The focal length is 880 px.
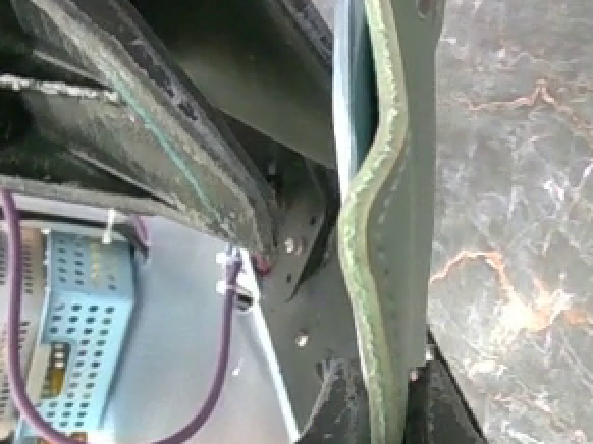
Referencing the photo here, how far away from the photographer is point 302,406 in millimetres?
470

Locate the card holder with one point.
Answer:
(392, 275)

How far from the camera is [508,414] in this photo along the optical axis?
0.31 meters

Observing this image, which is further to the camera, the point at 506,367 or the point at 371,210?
the point at 506,367

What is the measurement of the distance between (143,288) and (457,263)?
1.863ft

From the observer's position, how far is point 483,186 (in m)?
0.35

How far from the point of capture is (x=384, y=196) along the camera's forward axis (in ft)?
0.34

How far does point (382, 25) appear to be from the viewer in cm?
11.1

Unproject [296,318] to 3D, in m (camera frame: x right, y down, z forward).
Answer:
(0.001, 0.055, 0.498)

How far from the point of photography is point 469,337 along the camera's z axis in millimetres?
339

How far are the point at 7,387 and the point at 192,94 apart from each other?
84.2 centimetres

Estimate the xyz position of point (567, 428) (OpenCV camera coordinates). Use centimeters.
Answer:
(8.9, 6.8, 27.6)

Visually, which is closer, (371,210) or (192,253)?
(371,210)

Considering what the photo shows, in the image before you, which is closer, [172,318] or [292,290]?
[292,290]

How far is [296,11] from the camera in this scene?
16.7cm

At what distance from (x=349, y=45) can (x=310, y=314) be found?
0.37 m

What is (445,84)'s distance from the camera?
1.283 ft

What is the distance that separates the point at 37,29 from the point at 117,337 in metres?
0.76
